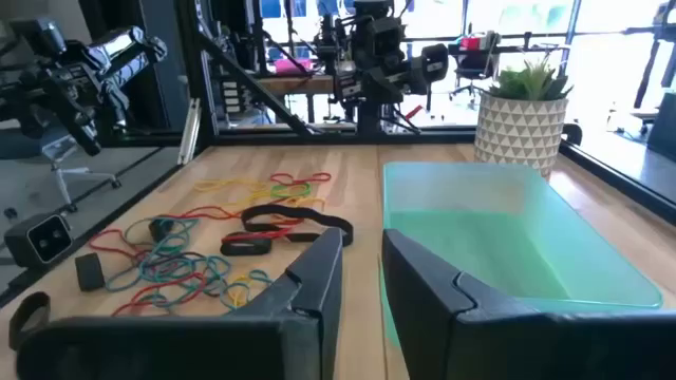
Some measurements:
### For this image, determine the depth of the shallow translucent green plastic bin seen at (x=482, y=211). Give it in cm. Reply in plain English.
45.1cm from the camera.

### Which way must you shift to be aligned with the shallow translucent green plastic bin: left or right? Reply in plain English.
Right for the shallow translucent green plastic bin.

